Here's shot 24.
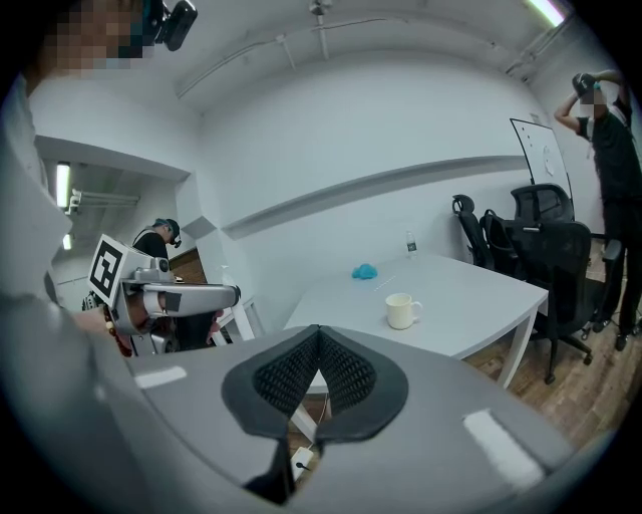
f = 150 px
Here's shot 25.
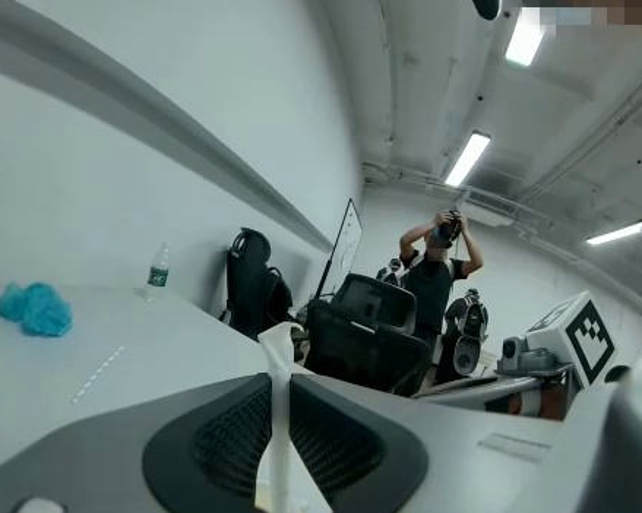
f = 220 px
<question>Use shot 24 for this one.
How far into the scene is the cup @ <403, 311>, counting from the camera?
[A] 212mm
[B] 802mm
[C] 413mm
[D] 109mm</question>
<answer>C</answer>
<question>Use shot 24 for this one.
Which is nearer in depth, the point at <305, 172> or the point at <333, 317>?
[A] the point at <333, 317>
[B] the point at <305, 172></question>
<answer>A</answer>
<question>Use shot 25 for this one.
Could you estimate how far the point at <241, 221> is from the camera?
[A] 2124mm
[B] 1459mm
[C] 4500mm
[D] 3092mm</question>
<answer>B</answer>
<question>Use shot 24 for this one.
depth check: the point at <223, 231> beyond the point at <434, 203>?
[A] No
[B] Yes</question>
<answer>B</answer>
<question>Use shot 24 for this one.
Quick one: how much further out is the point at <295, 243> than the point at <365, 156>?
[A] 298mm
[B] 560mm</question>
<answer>A</answer>
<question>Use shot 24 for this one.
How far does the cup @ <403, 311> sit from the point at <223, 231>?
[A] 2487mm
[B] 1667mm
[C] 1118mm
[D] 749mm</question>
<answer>B</answer>
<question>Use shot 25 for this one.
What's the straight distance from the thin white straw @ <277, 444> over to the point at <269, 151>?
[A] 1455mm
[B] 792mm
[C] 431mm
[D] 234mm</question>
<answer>A</answer>
